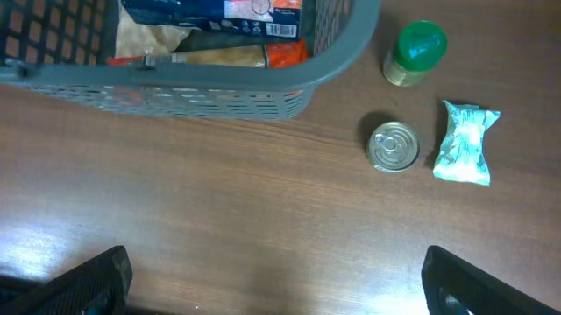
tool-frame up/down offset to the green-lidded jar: 42 millimeters up
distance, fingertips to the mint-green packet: 432 millimeters
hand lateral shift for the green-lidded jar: 185 millimeters to the right
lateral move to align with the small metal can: 174 millimeters to the right
